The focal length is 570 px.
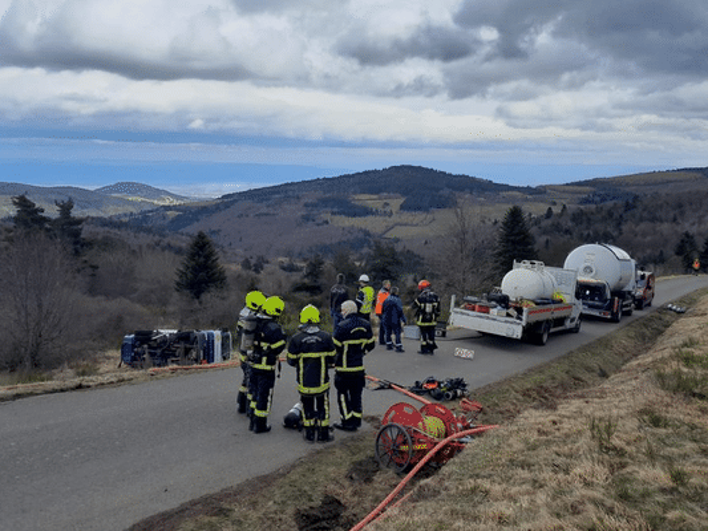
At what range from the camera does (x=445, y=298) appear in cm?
3399

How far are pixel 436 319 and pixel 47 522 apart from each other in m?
9.60

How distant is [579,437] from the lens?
24.2 ft

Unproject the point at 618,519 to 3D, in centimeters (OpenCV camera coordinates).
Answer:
(225, 217, 492)

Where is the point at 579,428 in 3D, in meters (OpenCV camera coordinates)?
(3.04, 2.19, 7.77)

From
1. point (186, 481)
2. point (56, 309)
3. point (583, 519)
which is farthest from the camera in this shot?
point (56, 309)

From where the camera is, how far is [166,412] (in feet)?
29.0

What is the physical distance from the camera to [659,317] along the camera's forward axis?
78.3 feet

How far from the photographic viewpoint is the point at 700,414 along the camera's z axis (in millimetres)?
8272

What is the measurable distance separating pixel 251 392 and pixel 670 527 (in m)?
5.43

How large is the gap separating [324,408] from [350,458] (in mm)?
830

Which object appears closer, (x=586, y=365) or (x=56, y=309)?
(x=586, y=365)

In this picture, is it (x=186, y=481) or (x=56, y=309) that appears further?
(x=56, y=309)

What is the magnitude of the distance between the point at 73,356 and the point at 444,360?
19.6 meters

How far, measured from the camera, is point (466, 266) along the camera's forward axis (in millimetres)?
34172

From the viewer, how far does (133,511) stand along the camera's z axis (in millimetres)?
5842

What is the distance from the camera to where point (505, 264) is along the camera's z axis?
45278 millimetres

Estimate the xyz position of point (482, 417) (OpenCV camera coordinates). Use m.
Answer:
(2.18, 2.57, 9.72)

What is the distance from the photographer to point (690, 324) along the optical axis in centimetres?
1986

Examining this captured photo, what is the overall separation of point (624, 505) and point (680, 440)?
2531mm

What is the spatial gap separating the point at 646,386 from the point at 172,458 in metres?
7.95

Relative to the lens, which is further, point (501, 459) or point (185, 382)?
point (185, 382)

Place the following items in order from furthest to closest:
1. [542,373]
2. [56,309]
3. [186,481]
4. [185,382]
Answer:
[56,309] > [542,373] > [185,382] > [186,481]
